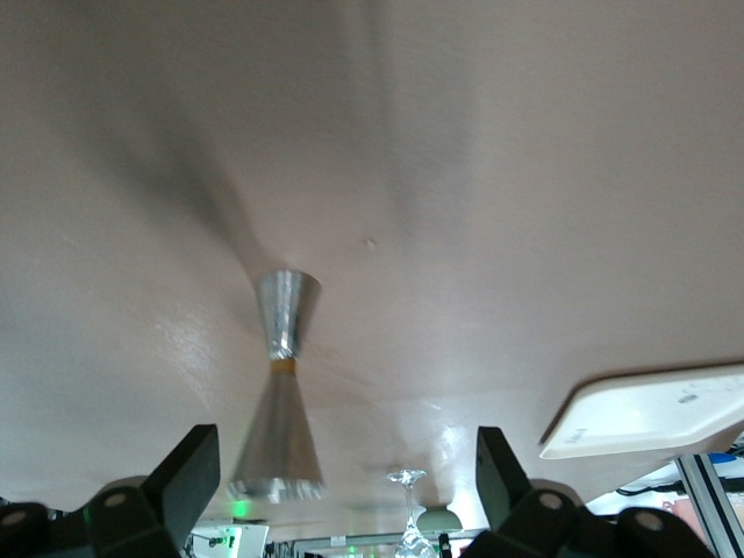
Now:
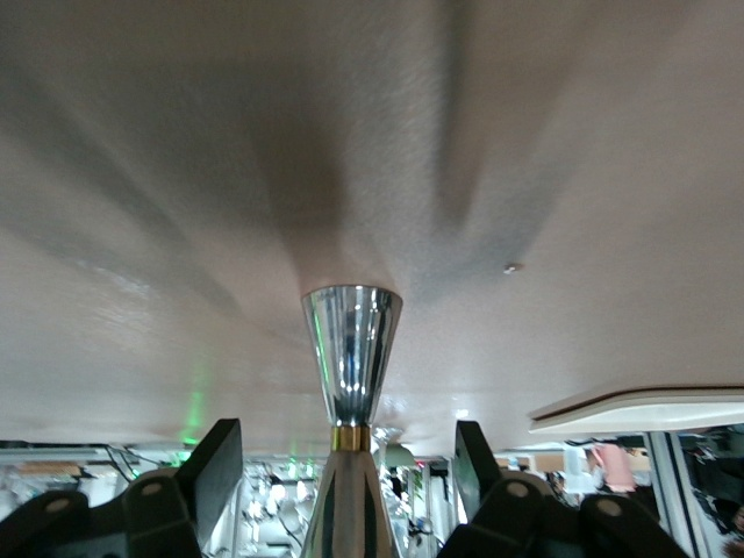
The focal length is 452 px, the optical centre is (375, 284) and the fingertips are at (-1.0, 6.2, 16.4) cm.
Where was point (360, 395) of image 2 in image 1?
[285, 340]
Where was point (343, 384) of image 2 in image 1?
[275, 335]
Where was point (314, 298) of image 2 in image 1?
[260, 283]
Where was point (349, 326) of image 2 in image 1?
[278, 296]
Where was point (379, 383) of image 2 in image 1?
[305, 335]
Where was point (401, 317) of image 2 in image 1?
[324, 298]
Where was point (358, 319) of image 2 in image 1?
[282, 290]
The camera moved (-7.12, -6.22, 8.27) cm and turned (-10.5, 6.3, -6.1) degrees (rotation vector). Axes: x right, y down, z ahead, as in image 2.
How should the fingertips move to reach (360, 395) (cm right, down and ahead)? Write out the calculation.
Same point in image 1: (285, 340)
Lens distortion: small
Without the rotation = (285, 340) rotated by (10.5, -6.3, 6.1) degrees = (231, 245)
Disparity in y = 245 − 395 = -150 px
Pixels from centre = 245 − 284 = -39 px
Depth = (focal length × move down − pixels from centre × move ahead) ÷ disparity = (452 × (-6.22) − (-39) × 8.27) ÷ (-150) = (-2811.44 − (-322.53)) ÷ (-150) = -2488.91 ÷ (-150) = 16.6 cm
Right of the camera = (x − centre x) × depth ÷ focal length = (360 − 375) × 16.6 ÷ 452 = -0.6 cm
Down from the camera = (y − centre y) × depth ÷ focal length = (395 − 284) × 16.6 ÷ 452 = 4.1 cm
Offset = (right, down, depth) − fingertips = (-0.6, 4.1, 16.6) − (-1.0, 6.2, 16.4) = (0.4, -2.1, 0.2) cm
Would closing now pinch that exact spot? no
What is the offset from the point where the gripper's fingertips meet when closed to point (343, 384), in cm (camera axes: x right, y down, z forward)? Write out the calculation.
Same point in image 1: (275, 335)
Lens distortion: small
Without the rotation = (275, 335) rotated by (10.5, -6.3, 6.1) degrees = (221, 238)
Disparity in y = 238 − 384 = -146 px
Pixels from centre = 238 − 284 = -46 px
Depth = (focal length × move down − pixels from centre × move ahead) ÷ disparity = (452 × (-6.22) − (-46) × 8.27) ÷ (-146) = (-2811.44 − (-380.42)) ÷ (-146) = -2431.02 ÷ (-146) = 16.7 cm
Right of the camera = (x − centre x) × depth ÷ focal length = (343 − 375) × 16.7 ÷ 452 = -1.2 cm
Down from the camera = (y − centre y) × depth ÷ focal length = (384 − 284) × 16.7 ÷ 452 = 3.7 cm
Offset = (right, down, depth) − fingertips = (-1.2, 3.7, 16.7) − (-1.0, 6.2, 16.4) = (-0.2, -2.5, 0.3) cm
Would closing now pinch that exact spot? no
